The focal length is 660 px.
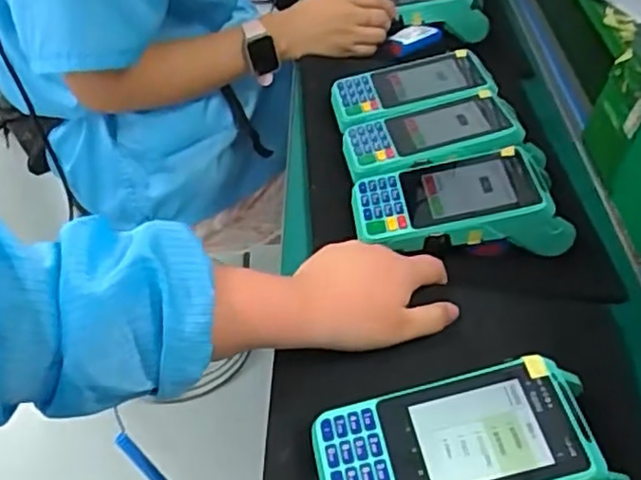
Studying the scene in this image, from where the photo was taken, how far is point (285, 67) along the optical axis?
77.9cm

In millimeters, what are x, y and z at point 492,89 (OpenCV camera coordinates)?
(158, -139, 614)

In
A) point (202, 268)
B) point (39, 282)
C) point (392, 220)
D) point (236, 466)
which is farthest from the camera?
point (236, 466)

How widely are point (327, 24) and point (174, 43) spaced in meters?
0.176

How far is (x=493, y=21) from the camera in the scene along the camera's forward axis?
78.9 cm

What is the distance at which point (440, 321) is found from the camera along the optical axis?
0.454 m

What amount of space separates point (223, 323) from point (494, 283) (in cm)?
22.5

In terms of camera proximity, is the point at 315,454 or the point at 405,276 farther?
the point at 405,276

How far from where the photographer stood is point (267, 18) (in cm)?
73.8

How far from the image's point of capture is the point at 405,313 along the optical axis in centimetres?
44.2

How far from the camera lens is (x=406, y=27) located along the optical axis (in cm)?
78.7

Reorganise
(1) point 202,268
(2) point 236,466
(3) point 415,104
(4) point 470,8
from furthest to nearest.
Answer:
(2) point 236,466 → (4) point 470,8 → (3) point 415,104 → (1) point 202,268

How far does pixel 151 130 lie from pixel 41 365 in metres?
0.483

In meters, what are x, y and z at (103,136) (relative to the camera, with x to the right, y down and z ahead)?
(-0.260, -0.124, 0.781)

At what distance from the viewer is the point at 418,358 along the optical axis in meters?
0.448

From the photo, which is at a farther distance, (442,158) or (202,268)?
(442,158)

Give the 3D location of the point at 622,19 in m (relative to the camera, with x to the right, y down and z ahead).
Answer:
(0.293, -0.214, 0.649)

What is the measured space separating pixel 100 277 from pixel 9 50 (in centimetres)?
49.9

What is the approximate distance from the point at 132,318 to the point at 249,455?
3.338 ft

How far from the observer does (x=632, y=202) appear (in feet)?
1.907

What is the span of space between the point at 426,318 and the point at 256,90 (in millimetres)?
457

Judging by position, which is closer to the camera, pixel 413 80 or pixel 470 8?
pixel 413 80

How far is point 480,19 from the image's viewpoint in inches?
30.82
